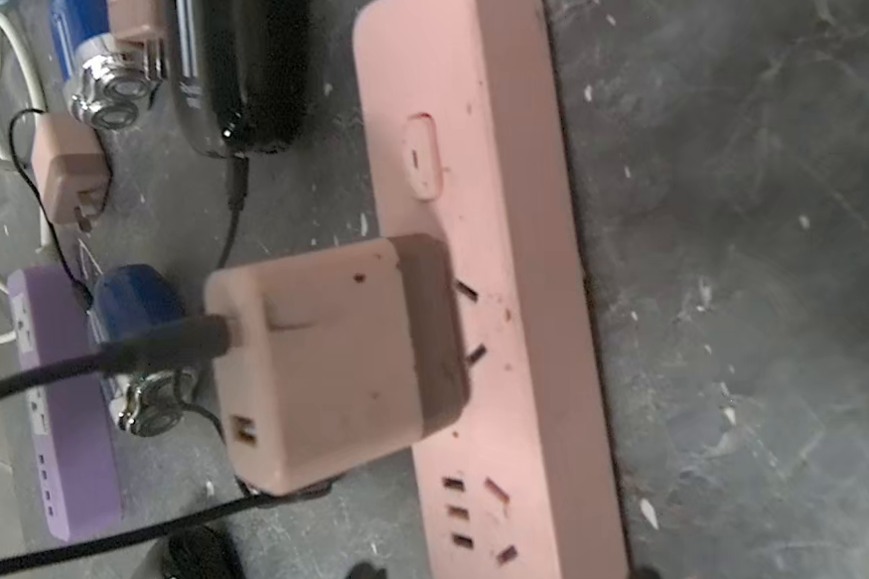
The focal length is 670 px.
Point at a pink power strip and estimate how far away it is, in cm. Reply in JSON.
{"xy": [448, 41], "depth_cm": 14.7}
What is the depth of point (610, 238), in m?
0.157
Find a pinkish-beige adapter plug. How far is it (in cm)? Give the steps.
Position in the image: (342, 367)
Edges: (217, 388), (459, 341)
Span in the image = √((459 - 217)² + (388 - 341)²) = 247 px
Actual span ≈ 5.0 cm
Depth = focal length × actual span / span in the image = 670 × 5.0 / 247 = 13.6 cm
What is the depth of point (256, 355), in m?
0.124
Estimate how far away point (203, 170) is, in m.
0.298
